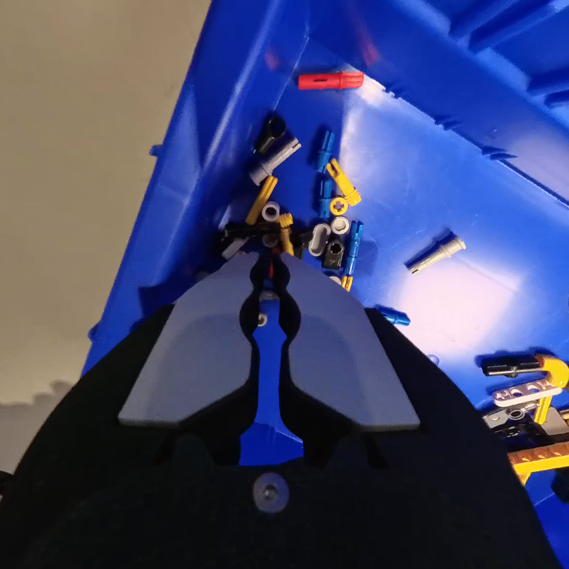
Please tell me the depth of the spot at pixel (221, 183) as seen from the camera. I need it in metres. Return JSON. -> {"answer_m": 0.107}
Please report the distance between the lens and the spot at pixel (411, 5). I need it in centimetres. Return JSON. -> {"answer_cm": 6.8}
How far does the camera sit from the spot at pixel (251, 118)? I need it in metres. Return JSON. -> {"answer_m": 0.097}
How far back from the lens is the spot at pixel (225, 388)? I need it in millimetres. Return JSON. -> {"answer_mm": 70}
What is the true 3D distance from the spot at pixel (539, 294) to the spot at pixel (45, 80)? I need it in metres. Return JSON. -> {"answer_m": 0.237}
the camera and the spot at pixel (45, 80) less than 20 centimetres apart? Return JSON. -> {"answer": true}
